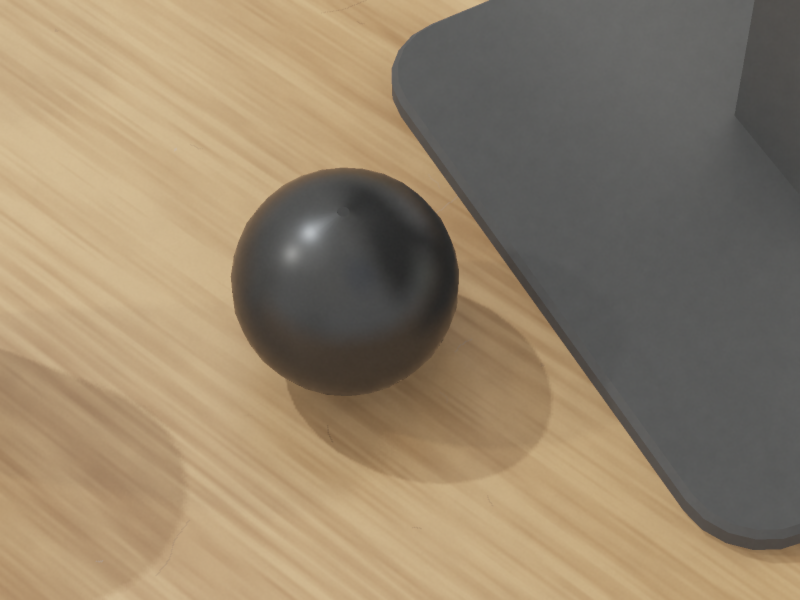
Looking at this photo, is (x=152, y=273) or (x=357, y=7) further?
(x=357, y=7)

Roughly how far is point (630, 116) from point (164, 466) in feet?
0.624

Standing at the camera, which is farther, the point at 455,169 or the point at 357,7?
the point at 357,7

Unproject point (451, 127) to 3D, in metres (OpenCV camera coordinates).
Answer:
(0.016, -0.055, 0.780)

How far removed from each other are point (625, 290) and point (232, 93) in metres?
0.151

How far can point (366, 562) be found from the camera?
0.699 metres

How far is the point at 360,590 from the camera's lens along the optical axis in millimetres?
694

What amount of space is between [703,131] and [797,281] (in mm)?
64

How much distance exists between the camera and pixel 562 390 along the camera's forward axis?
2.407 feet

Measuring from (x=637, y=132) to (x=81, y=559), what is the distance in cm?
22.4

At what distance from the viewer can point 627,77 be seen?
31.20 inches

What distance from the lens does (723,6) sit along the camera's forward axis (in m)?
0.810

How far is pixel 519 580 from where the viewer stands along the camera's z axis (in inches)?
27.40

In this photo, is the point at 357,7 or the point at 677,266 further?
the point at 357,7

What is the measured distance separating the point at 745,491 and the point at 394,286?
0.386 feet

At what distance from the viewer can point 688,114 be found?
78.3 centimetres

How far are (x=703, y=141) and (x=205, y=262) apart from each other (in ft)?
0.532

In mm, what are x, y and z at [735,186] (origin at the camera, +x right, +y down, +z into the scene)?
(105, -36, 766)

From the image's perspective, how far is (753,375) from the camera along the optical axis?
0.725 metres

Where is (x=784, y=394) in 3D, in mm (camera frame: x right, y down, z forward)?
(113, 28, 721)

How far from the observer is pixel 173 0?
0.825m
